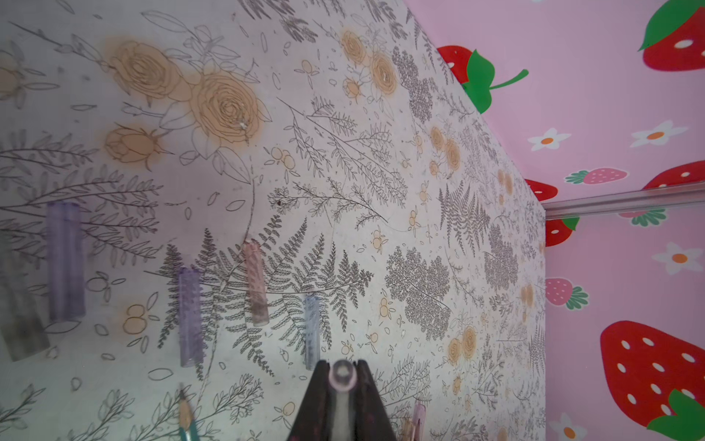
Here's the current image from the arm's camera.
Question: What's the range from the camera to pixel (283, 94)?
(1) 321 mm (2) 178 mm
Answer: 2

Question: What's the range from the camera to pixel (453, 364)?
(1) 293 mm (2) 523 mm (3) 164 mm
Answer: 1

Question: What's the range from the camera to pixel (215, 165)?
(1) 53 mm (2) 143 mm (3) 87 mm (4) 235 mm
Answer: 2

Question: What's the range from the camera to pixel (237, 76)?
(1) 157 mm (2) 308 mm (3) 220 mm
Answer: 1

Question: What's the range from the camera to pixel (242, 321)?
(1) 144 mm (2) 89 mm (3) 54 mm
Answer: 1

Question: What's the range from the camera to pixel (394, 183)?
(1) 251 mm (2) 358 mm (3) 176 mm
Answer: 1

